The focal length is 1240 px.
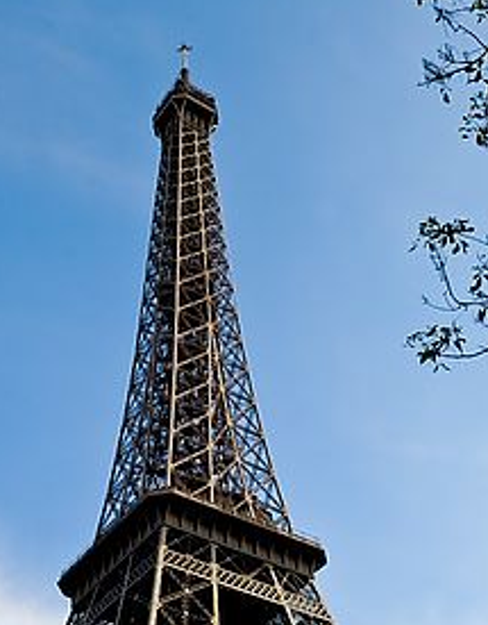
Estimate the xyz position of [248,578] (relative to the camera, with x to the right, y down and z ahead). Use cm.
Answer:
(16, 943, 4341)

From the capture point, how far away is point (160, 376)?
5491 cm

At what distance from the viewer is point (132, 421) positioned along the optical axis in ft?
174

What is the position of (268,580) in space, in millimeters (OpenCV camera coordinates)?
(908, 9762, 44568)

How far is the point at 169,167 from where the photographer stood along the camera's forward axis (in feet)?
212

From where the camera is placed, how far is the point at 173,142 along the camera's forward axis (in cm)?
6599

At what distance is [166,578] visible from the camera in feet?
136

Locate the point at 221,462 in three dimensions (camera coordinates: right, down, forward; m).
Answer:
(-0.92, 6.10, 50.06)

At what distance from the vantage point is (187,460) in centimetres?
4829

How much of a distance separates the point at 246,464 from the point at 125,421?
20.5 feet

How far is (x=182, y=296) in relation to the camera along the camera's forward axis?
5803 cm

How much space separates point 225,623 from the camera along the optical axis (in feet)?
148

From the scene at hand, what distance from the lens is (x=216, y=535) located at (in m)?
44.2
